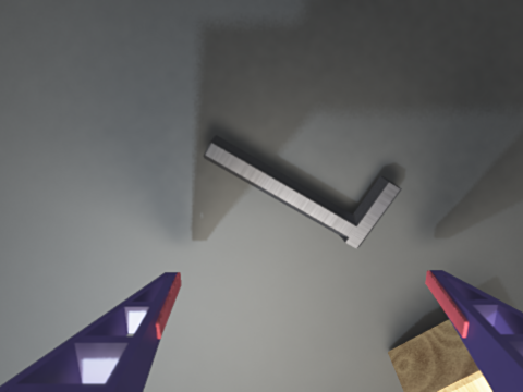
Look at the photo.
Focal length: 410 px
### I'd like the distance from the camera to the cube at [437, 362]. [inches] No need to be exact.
6

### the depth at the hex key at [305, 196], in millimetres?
134

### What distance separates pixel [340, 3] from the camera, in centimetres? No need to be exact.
12

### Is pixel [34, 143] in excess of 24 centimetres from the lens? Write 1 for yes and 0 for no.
0

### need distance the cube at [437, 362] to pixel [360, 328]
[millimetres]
29

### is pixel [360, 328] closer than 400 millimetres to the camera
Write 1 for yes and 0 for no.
1

